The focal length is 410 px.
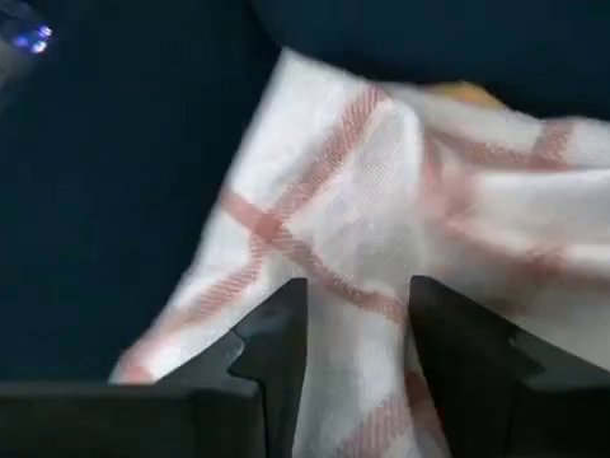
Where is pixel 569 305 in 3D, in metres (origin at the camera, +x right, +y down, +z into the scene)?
(0.064, 0.018, 0.096)

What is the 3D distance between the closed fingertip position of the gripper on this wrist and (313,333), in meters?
0.016

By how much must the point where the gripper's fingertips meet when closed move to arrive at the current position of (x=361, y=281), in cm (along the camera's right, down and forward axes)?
(0.1, -0.4, 0.2)

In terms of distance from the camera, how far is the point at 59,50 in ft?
0.390

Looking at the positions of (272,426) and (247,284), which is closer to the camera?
(272,426)

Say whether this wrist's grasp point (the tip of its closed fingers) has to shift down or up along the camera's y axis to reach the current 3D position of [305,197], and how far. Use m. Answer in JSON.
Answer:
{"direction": "up", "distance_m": 0.028}

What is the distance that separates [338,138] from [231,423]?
0.097 m

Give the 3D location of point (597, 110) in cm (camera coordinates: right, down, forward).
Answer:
(8.2, -3.3, 11.2)

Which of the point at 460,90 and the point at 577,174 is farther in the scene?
the point at 460,90

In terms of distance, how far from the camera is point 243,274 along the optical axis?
12.4 centimetres

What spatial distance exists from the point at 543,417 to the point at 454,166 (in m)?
0.076

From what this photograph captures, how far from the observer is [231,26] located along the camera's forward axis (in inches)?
5.77

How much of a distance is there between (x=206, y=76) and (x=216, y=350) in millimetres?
110

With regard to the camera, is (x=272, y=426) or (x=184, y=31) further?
(x=184, y=31)

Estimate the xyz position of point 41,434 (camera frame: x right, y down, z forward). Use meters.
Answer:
(-0.022, 0.018, 0.036)

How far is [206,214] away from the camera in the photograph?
15.4 centimetres

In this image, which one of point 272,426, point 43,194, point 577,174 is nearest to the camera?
point 272,426

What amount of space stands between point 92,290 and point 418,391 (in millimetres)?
107

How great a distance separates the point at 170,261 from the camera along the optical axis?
0.492ft

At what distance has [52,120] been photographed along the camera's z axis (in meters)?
0.123

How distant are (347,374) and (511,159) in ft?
0.243

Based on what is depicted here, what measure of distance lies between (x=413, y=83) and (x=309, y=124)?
37 millimetres

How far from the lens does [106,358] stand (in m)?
0.142

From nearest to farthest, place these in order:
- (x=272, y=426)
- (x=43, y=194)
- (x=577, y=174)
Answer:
(x=272, y=426) → (x=577, y=174) → (x=43, y=194)

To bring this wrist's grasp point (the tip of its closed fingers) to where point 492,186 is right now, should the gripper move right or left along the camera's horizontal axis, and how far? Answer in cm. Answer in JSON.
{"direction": "right", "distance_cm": 3.5}

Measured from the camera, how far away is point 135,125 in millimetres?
137

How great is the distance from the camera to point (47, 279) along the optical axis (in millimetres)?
131
